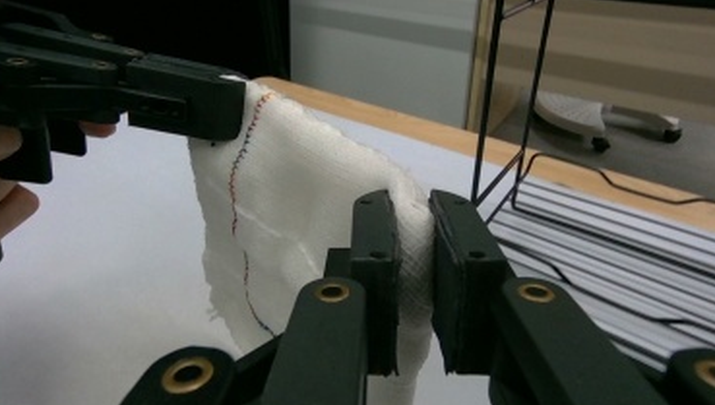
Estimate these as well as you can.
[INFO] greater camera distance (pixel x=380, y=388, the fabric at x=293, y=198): the fabric at x=293, y=198
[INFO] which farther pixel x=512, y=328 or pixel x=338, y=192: pixel x=338, y=192
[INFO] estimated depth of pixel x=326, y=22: 177 cm
